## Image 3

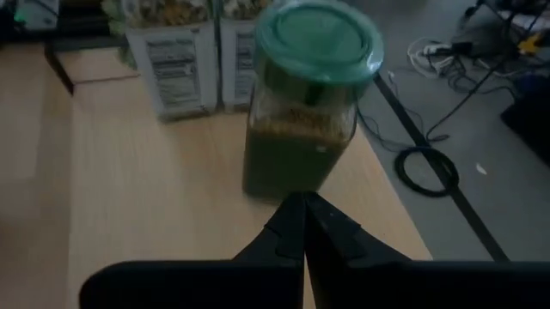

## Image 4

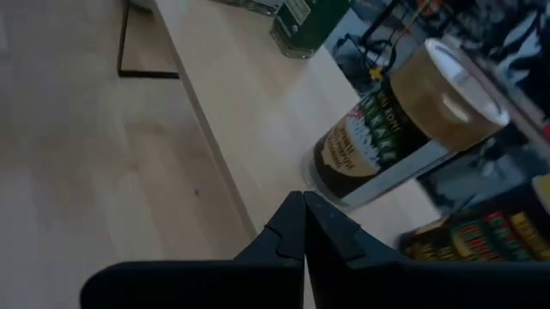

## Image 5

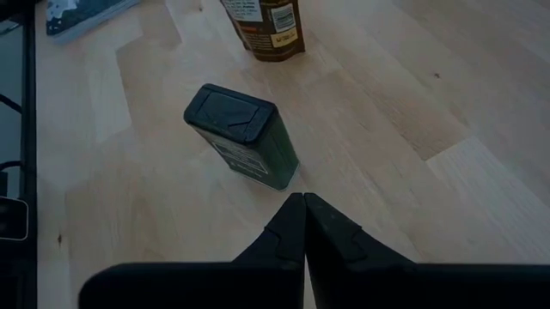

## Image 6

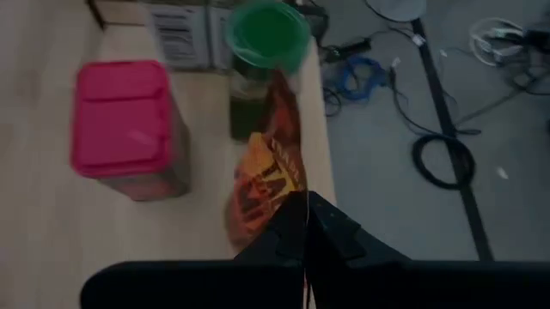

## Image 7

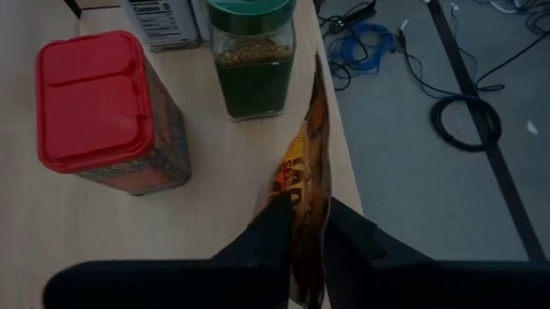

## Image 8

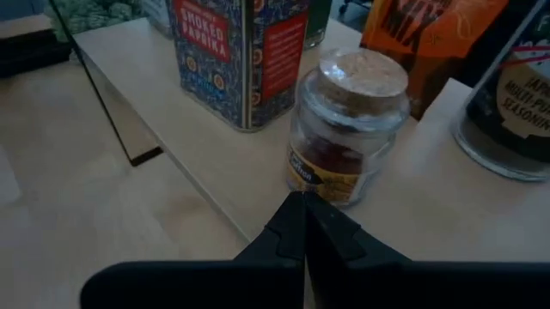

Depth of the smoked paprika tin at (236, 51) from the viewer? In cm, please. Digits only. 12.0
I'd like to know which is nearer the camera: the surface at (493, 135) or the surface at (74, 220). surface at (493, 135)
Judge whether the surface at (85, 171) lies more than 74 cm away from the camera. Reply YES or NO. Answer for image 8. NO
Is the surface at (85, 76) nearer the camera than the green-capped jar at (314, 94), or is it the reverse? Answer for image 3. green-capped jar at (314, 94)
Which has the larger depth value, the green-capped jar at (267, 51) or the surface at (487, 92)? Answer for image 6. surface at (487, 92)
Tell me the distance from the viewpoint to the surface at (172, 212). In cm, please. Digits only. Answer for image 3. 15.9
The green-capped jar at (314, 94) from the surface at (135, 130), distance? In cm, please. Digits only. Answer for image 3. 14.0
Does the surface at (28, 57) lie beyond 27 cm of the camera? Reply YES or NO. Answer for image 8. YES
